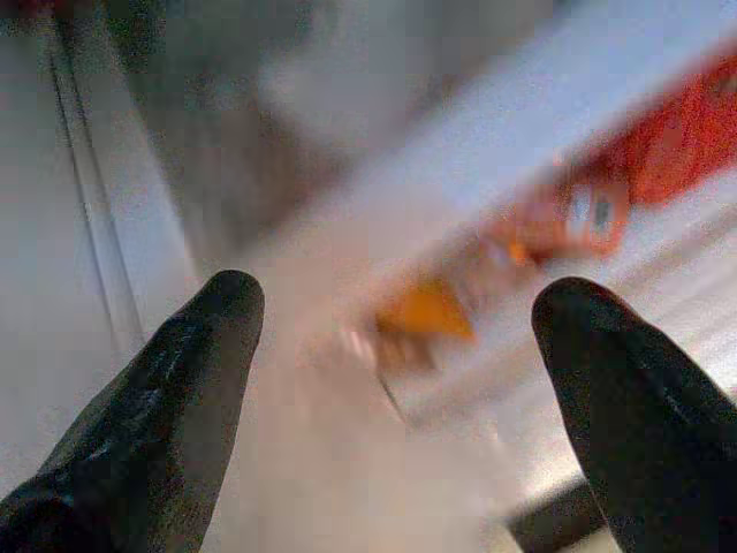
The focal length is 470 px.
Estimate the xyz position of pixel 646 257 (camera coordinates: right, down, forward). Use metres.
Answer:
(0.185, -0.012, 0.316)

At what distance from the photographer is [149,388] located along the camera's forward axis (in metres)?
0.06

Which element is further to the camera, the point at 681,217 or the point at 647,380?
the point at 681,217

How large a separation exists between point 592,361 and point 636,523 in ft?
0.08

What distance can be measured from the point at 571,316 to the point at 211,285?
69mm

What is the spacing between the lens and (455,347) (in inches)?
13.63

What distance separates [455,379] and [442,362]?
1.6cm

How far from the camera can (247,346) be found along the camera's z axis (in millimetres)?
89

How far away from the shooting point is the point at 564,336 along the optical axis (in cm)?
9.0

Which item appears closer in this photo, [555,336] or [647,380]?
[647,380]

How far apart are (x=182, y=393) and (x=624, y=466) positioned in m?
0.07

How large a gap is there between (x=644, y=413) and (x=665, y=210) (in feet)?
0.98

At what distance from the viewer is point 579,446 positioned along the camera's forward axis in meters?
0.09

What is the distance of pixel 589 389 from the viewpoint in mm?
81

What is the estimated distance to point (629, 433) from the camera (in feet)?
0.23

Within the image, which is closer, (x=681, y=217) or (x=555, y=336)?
(x=555, y=336)

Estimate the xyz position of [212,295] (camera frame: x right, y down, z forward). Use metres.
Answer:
(-0.030, 0.004, 0.087)

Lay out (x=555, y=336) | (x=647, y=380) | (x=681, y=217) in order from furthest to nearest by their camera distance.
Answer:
(x=681, y=217), (x=555, y=336), (x=647, y=380)

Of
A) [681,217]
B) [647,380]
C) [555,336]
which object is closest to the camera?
[647,380]

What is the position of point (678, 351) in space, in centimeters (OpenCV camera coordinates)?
(4.6, 1.2, 7.0)

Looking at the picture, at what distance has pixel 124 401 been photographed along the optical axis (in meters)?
0.06

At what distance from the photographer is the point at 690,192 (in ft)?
0.98
